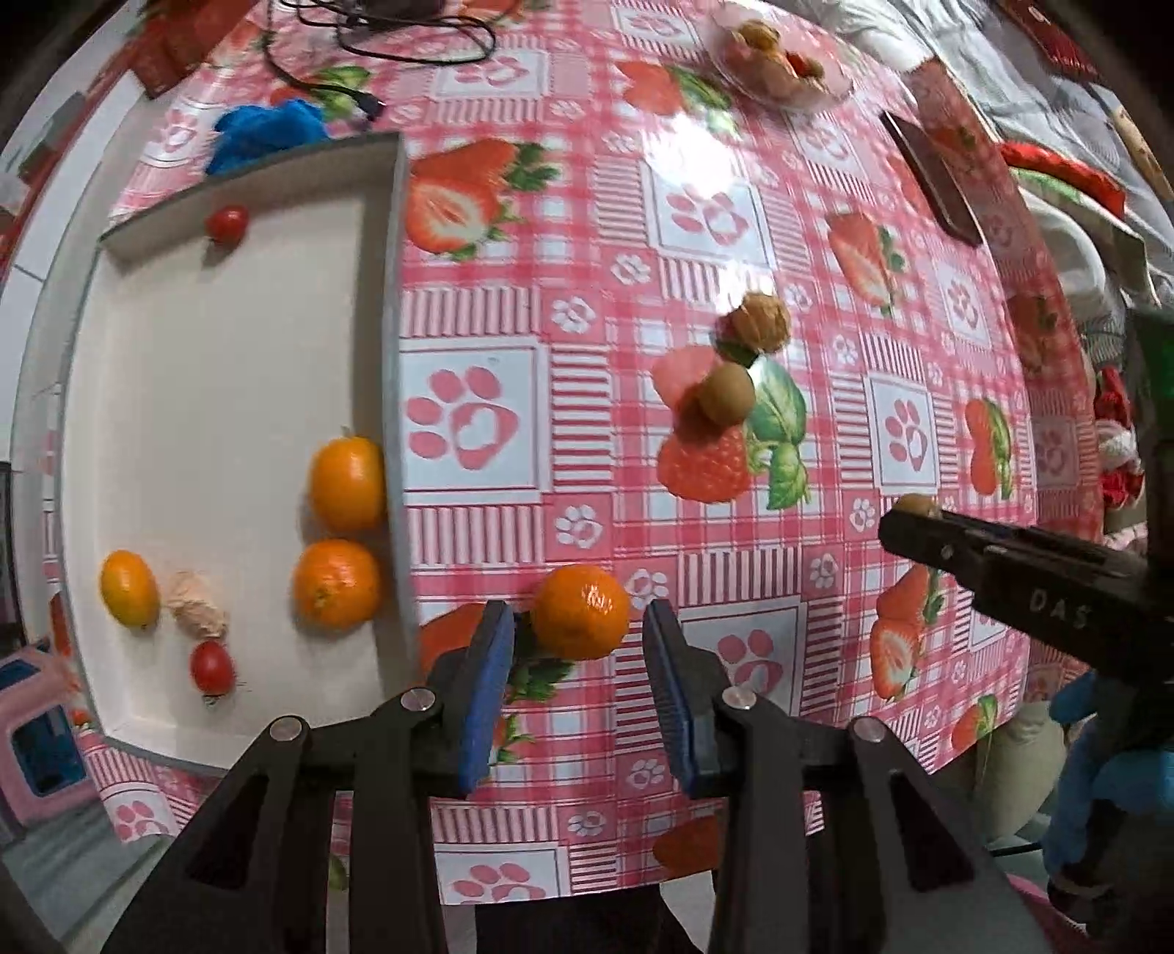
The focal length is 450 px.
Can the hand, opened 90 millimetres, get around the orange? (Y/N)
Y.

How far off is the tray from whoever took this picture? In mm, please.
158 millimetres.

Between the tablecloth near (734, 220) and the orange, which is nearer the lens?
The orange.

